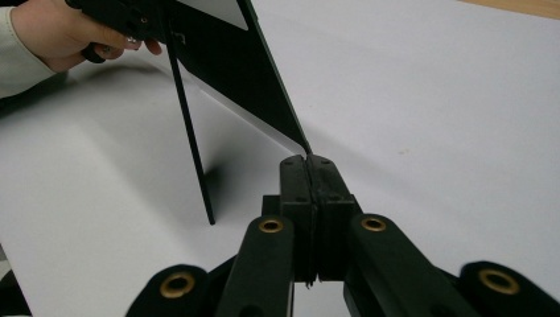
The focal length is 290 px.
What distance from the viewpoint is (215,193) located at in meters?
0.223

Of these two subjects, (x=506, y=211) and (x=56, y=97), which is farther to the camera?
(x=56, y=97)

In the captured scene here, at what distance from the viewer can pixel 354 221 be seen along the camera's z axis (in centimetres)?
7.2

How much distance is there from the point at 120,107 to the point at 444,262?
1.050 feet

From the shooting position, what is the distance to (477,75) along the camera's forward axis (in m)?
0.270

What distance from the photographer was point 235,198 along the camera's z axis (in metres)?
0.218

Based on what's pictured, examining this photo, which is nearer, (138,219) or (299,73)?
(138,219)

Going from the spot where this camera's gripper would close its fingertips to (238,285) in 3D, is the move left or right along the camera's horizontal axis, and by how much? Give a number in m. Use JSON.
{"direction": "left", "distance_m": 0.016}

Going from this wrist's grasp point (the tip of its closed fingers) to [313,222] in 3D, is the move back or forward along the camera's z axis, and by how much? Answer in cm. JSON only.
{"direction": "back", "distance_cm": 3.4}

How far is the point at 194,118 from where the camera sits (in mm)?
279

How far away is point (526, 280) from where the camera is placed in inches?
2.15

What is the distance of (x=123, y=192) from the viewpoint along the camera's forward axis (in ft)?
0.771

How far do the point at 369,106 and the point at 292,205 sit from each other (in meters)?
0.208

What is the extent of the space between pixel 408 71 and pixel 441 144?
0.095 m

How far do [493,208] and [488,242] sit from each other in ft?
0.088

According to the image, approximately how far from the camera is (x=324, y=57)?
314mm

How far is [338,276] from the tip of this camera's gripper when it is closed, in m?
0.043

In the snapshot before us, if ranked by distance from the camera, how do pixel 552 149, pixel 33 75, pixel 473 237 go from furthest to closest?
1. pixel 33 75
2. pixel 552 149
3. pixel 473 237

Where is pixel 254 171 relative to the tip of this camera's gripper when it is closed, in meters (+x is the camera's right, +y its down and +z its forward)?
(-0.029, 0.004, 0.120)

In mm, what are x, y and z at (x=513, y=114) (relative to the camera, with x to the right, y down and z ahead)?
(194, -37, 237)

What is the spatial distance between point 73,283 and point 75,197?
75mm

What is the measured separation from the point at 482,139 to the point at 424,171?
0.193ft

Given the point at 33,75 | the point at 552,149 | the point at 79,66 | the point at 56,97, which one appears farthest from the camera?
the point at 79,66

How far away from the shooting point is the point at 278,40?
13.61 inches

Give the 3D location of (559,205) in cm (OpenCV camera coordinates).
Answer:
(18.2, 3.1, 18.6)

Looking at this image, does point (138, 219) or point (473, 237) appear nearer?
point (473, 237)

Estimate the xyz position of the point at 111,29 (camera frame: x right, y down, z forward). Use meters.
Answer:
(-0.154, -0.118, 0.262)
